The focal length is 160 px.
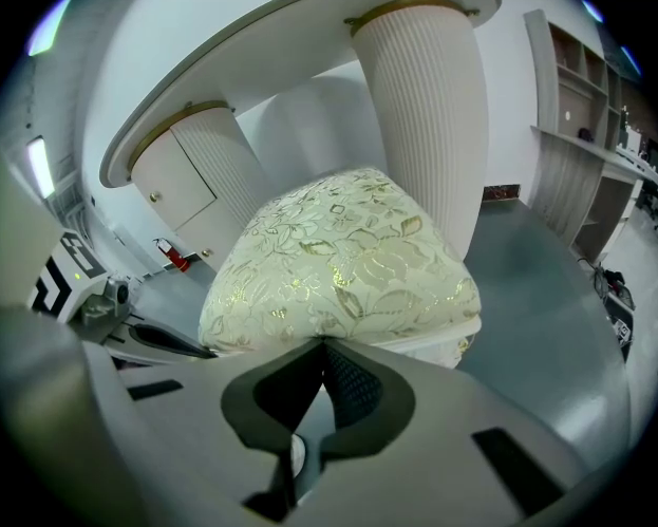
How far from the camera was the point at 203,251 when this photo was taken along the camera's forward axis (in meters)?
0.419

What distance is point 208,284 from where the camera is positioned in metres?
1.213

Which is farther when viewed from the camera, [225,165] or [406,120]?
[225,165]

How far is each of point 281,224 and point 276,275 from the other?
0.255ft

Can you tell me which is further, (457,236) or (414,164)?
(457,236)

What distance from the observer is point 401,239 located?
12.2cm

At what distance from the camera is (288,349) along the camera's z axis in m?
0.090

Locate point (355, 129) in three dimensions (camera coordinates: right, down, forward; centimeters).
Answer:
(11.3, -56.9, 55.4)

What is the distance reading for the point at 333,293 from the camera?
0.374ft

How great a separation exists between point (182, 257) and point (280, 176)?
1.597 m

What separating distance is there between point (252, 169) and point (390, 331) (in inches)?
21.69

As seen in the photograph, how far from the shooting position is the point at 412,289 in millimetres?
103

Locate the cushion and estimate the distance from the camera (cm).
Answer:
[344, 259], 12.4 cm

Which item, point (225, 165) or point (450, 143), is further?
point (225, 165)

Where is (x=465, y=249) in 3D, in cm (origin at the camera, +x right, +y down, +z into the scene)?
(46.2, -4.5, 44.7)

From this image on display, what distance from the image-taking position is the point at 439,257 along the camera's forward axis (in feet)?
0.358

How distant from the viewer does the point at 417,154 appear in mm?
285

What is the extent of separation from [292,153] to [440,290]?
32.22 inches
